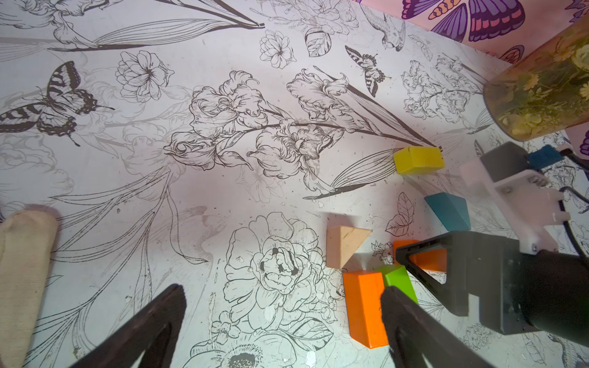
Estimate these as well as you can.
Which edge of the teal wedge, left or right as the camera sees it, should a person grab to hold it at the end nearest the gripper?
left
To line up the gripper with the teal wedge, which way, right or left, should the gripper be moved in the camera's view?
right
